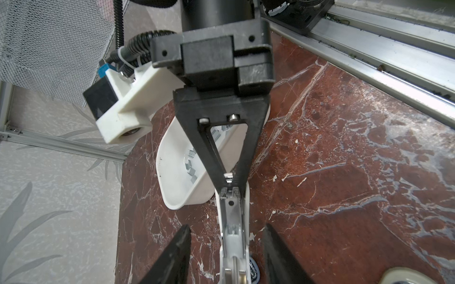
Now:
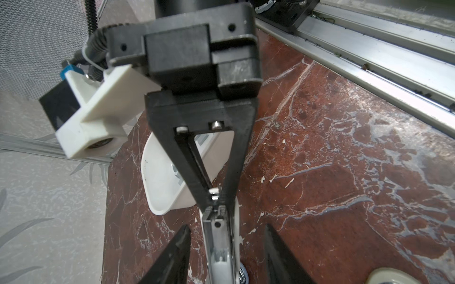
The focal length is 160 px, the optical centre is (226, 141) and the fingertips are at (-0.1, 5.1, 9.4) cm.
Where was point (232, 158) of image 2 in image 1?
[245, 146]
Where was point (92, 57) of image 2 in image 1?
[126, 57]
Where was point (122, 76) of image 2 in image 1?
[155, 74]
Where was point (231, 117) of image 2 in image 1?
[246, 111]
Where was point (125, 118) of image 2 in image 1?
[151, 111]
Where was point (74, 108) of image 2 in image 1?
[111, 101]
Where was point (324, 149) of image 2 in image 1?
[338, 149]
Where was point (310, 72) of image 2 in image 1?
[324, 73]
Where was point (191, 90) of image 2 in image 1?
[213, 88]
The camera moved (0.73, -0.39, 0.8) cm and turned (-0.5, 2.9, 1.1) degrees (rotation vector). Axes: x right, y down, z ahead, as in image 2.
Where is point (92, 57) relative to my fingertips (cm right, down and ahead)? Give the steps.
Same point in image 1: (126, 57)
Lens distortion: small
With the camera's turn undone = (126, 57) rotated by (0.5, -2.9, -1.1) degrees = (112, 54)
Shift in x = 112 - 92 = 20 px
Pixels from centre = 112 - 226 = -114 px
Depth = (focal length · move right - pixels from centre · move ahead) / shift = (160 · 0.73 - (-114) · 0.8) / 20 = (116.8 - (-91.2)) / 20 = 208 / 20 = 10.4 cm
Right of the camera ≈ -8.8 cm
Down from the camera ≈ -5.1 cm
Offset = (right, down, depth) - fingertips = (-8.8, -5.1, 10.4) - (-0.1, 5.1, 9.4) = (-8.7, -10.2, 1.0) cm
Between the fingers? no
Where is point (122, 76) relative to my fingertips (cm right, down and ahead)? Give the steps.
Same point in image 1: (155, 74)
Lens distortion: small
With the camera's turn undone = (155, 74) rotated by (0.5, -2.9, -1.1) degrees = (143, 72)
Shift in x = 143 - 122 = 21 px
Pixels from centre = 143 - 226 = -83 px
Depth = (focal length · move right - pixels from centre · move ahead) / shift = (160 · 0.73 - (-83) · 0.8) / 21 = (116.8 - (-66.4)) / 21 = 183.2 / 21 = 8.7 cm
Right of the camera ≈ -5.7 cm
Down from the camera ≈ -3.3 cm
Offset = (right, down, depth) - fingertips = (-5.7, -3.3, 8.7) - (-0.1, 5.1, 9.4) = (-5.6, -8.4, -0.7) cm
Between the fingers? no
